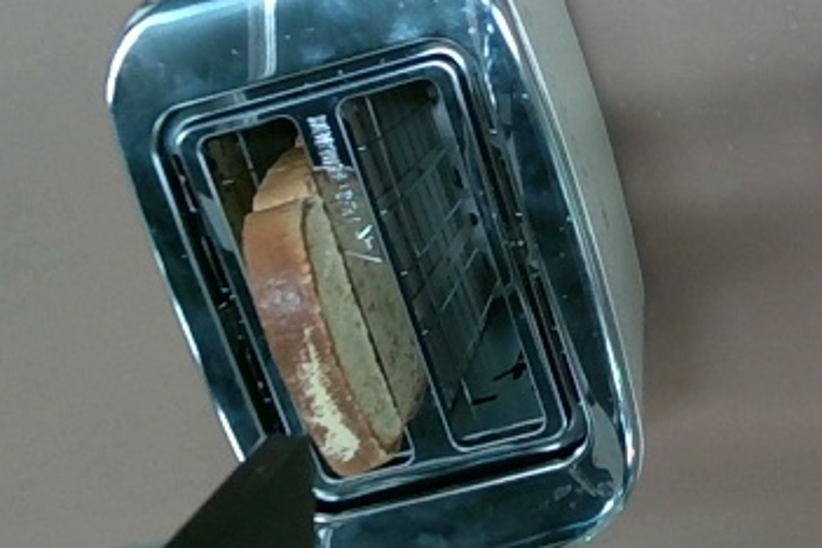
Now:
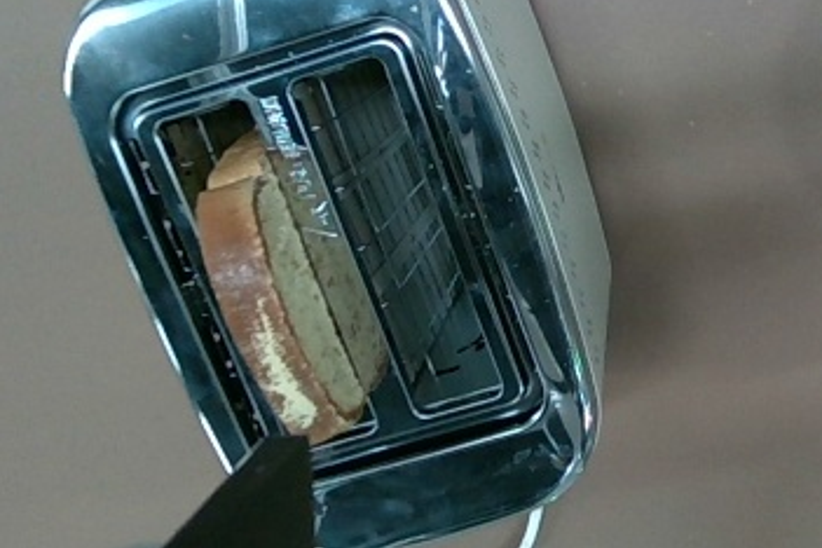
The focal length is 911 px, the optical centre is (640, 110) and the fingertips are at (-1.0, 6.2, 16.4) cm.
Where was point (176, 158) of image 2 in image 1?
[217, 175]
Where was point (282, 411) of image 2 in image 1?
[323, 443]
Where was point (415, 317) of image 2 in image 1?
[451, 342]
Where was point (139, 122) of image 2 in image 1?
[182, 138]
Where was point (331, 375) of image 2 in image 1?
[373, 406]
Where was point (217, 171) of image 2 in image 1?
[262, 192]
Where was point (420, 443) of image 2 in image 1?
[457, 475]
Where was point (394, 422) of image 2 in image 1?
[432, 453]
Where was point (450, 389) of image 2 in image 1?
[490, 420]
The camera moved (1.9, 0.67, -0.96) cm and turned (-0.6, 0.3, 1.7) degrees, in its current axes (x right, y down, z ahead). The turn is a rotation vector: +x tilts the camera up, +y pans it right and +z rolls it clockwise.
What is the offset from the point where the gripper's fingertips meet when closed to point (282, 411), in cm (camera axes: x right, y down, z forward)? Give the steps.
Same point in image 1: (323, 443)
Lens distortion: small
Without the rotation = (323, 443) rotated by (0.6, -0.3, -1.7) degrees = (329, 442)
Parallax in x = 329 − 282 = 47 px
Pixels from centre = 329 − 640 = -311 px
Depth = (focal length × move right − pixels from centre × move ahead) ÷ parallax = (911 × 1.9 − (-311) × (-0.96)) ÷ 47 = (1730.9 − 298.56) ÷ 47 = 1432.34 ÷ 47 = 30.5 cm
Right of the camera ≈ -12.1 cm
Down from the camera ≈ 10.1 cm
From the fingertips = (right, down, depth) − fingertips = (-12.1, 10.1, 30.5) − (-1.0, 6.2, 16.4) = (-11.1, 3.9, 14.1) cm
Is that point where the fingertips would close? no
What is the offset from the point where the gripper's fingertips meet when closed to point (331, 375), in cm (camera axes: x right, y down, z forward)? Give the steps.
Same point in image 1: (373, 406)
Lens distortion: small
Without the rotation = (373, 406) rotated by (0.6, -0.3, -1.7) degrees = (377, 404)
Parallax in x = 377 − 331 = 46 px
Pixels from centre = 377 − 640 = -263 px
Depth = (focal length × move right − pixels from centre × move ahead) ÷ parallax = (911 × 1.9 − (-263) × (-0.96)) ÷ 46 = (1730.9 − 252.48) ÷ 46 = 1478.42 ÷ 46 = 32.1 cm
Right of the camera ≈ -11.0 cm
Down from the camera ≈ 9.5 cm
From the fingertips = (right, down, depth) − fingertips = (-11.0, 9.5, 32.1) − (-1.0, 6.2, 16.4) = (-10.0, 3.3, 15.7) cm
Is that point where the fingertips would close? no
